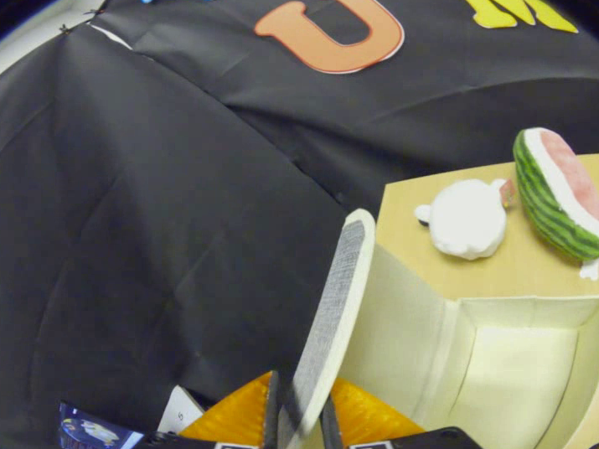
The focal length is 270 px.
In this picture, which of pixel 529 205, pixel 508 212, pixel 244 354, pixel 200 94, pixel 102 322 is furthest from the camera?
pixel 244 354

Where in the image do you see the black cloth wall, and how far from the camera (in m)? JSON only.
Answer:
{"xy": [120, 242], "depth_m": 0.626}

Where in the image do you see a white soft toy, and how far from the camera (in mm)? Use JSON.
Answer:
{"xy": [468, 219], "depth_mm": 389}

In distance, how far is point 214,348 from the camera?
2.522ft

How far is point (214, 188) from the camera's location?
762 millimetres

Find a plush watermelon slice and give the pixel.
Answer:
(560, 194)

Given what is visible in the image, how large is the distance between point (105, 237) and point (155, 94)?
1.653 ft

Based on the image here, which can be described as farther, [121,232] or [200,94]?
[200,94]

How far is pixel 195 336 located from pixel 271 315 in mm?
271

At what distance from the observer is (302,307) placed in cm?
92.8

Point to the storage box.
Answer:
[589,351]

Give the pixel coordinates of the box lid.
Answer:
[334,317]

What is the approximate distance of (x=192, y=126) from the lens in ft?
2.33

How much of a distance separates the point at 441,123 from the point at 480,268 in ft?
1.44

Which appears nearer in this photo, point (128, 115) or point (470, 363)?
point (470, 363)

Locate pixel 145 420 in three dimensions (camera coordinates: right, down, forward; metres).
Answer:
(-0.587, 0.800, 0.595)

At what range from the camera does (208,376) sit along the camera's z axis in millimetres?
751

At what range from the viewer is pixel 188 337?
2.378 ft

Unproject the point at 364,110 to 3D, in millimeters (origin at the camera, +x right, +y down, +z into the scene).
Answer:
(171, -362, 659)

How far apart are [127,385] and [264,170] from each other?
3.093ft

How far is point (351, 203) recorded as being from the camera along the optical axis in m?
1.00

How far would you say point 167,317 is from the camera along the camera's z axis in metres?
0.69
